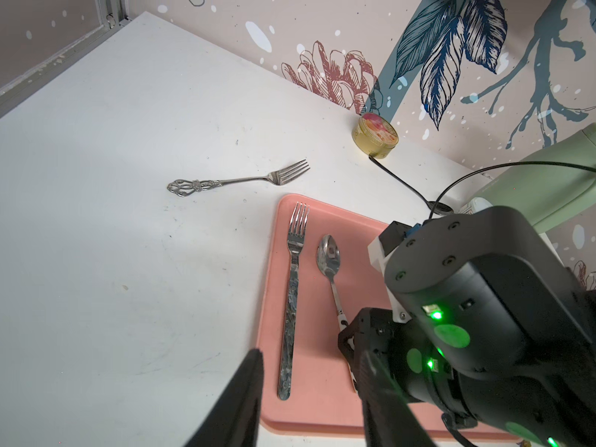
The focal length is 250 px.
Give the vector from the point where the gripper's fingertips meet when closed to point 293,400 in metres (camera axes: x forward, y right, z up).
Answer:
(0.156, -0.010, -0.115)

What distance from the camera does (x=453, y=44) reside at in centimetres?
52.2

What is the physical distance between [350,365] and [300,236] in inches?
6.35

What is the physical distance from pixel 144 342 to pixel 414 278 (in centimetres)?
23.9

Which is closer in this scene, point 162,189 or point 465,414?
point 465,414

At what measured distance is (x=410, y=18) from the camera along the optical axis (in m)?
0.49

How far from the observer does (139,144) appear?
1.128 feet

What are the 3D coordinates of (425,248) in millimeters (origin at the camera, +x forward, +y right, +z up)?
(134, 70, -13)

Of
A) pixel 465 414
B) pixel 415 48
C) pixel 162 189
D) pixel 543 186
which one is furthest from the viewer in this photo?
pixel 415 48

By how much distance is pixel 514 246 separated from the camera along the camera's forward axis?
94 millimetres

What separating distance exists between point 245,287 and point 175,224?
0.11 m

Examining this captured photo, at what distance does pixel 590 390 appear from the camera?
93mm

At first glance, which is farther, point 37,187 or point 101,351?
point 37,187

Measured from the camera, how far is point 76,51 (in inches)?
17.53

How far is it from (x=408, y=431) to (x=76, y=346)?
26.8 centimetres

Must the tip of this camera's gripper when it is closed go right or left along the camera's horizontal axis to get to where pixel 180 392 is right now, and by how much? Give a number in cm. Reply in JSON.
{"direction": "left", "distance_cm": 10.8}

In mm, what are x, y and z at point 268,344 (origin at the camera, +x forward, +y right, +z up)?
(269, -30, -119)

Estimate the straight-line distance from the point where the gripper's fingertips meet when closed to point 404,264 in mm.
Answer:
73

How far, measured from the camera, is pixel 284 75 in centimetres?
58.4

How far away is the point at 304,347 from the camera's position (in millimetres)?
281

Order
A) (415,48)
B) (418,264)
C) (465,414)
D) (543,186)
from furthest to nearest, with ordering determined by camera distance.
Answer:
(415,48)
(543,186)
(465,414)
(418,264)

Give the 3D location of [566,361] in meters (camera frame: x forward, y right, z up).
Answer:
(0.096, 0.110, -0.053)

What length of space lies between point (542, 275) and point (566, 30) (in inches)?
28.43

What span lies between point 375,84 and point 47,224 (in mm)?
629

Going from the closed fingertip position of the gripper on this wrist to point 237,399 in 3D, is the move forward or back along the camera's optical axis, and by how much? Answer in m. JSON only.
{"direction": "back", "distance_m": 0.024}

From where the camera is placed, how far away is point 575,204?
38.3 centimetres

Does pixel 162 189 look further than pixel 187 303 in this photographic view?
Yes
